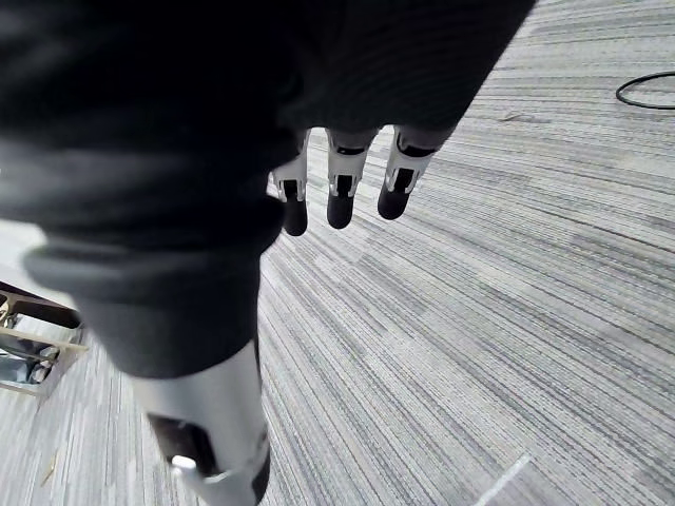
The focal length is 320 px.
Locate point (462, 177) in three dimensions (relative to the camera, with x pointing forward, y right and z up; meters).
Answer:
(0.702, 0.298, 0.196)

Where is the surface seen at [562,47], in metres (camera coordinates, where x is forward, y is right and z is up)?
(0.691, 0.518, 0.482)

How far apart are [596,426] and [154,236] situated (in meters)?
0.511

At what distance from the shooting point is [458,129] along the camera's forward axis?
30.95 inches

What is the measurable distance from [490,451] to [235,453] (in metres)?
0.474

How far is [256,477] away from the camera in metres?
0.079

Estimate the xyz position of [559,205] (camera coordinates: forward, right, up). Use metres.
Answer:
(0.531, 0.388, 0.103)

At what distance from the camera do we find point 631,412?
36.0 cm

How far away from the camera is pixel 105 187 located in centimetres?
4.5

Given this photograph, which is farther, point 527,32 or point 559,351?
point 527,32

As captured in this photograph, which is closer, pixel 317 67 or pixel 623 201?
pixel 317 67

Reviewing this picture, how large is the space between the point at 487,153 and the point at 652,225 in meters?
0.331

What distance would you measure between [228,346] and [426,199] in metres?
0.745

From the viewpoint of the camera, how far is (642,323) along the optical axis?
0.392 m

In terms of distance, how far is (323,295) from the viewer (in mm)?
818

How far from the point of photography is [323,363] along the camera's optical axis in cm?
70.2

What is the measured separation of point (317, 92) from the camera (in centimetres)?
6.4

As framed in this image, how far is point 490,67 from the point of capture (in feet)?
0.235

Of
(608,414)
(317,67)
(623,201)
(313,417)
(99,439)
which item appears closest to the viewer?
(317,67)

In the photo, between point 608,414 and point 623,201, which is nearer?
point 608,414

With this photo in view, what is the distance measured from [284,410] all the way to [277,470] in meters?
0.112

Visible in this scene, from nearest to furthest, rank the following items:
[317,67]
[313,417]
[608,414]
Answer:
[317,67] < [608,414] < [313,417]

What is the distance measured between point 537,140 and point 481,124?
0.506 ft
